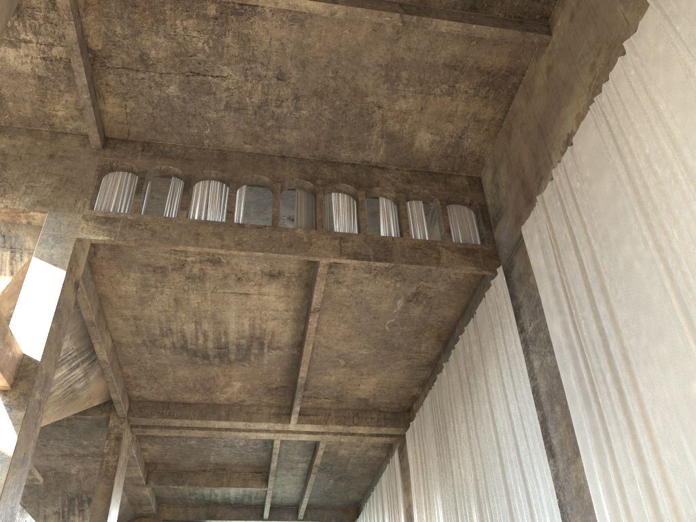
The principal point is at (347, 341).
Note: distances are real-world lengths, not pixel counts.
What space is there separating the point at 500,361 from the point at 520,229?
249 centimetres

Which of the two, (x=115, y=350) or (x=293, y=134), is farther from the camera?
(x=115, y=350)

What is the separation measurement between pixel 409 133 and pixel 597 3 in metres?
4.27

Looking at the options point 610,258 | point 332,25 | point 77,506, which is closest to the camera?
point 610,258

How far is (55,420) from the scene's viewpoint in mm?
15064

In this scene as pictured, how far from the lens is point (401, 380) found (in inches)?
648

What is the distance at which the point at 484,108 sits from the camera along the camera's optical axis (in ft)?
39.0

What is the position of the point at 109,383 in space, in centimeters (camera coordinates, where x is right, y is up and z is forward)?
(-598, -105, 1500)

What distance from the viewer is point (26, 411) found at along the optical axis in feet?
28.6

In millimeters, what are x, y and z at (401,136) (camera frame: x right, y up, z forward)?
(1105, 4255, 12367)

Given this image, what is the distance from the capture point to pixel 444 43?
10720 mm

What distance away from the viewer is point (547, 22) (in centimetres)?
1047

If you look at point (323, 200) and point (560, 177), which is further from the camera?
point (323, 200)

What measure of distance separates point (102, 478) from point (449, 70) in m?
12.8

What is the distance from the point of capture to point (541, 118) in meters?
10.5

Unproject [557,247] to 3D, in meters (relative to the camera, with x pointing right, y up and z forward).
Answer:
(3.26, 1.48, 9.31)

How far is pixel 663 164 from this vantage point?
22.7 ft

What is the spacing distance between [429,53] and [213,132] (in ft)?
14.8

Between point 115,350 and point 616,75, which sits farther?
point 115,350

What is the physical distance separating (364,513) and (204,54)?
17.4 meters

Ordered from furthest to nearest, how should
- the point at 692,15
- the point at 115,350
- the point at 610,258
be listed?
the point at 115,350, the point at 610,258, the point at 692,15

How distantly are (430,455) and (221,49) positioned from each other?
10275 millimetres

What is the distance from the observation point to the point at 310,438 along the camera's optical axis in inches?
714
